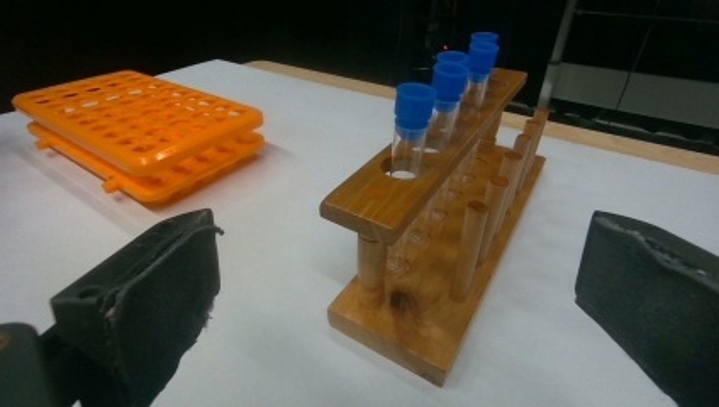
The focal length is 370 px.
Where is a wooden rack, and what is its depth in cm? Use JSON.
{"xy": [402, 311], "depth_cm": 19.4}
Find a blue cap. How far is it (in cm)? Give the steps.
Pixel: (412, 102)
Edges: (396, 103), (431, 109)
Size in pixels = √((431 − 396)² + (109 − 103)²) = 36 px
True size ≈ 1.4 cm
Depth = focal length × true size / size in pixels = 370 × 1.4 / 36 = 14.4 cm
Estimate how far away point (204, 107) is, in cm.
34.6
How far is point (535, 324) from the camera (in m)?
0.202
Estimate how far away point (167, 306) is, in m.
0.067
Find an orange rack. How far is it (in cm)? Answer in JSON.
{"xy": [156, 134], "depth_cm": 30.2}
